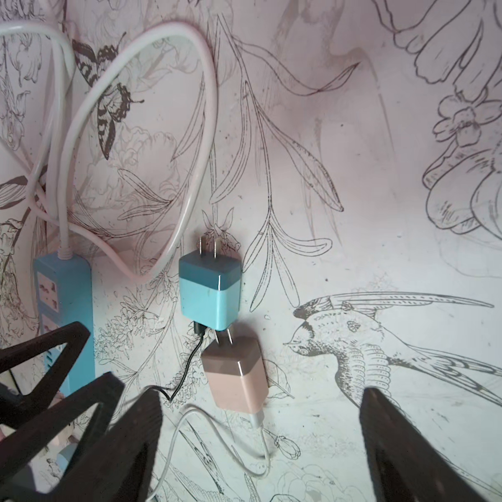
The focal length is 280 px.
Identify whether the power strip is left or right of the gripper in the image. left
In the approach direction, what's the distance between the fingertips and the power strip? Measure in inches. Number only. 6.7
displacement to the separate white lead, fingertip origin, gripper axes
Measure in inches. 0.1 right / 6.4 down / 3.3 forward
